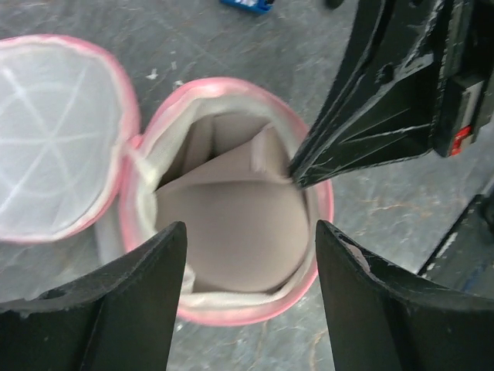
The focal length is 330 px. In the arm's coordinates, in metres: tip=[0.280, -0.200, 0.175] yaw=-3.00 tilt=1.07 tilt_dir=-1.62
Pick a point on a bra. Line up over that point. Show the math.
Bra: pixel (231, 232)
Spot straight below the gripper: (210, 231)
Error right in the image ~ 0.013 m
Error up in the image ~ -0.001 m
Image right, in the arm's axes = (cos(yaw), sin(yaw)) = (cos(-3.00), sin(-3.00)) = (-0.990, -0.141)
Image up, in the arm's axes = (-sin(yaw), cos(yaw)) = (0.141, -0.990)
Move = error right * image right + error up * image up = 0.013 * (-0.990, -0.141) + (-0.001) * (0.141, -0.990) = (-0.013, -0.001) m
Target = tip + move = (0.280, -0.200) + (-0.013, -0.001) = (0.267, -0.201) m
Distance to move = sqrt((-0.013)**2 + (-0.001)**2) = 0.013 m
Already lined up (within 0.02 m)? 0.013 < 0.02, so yes
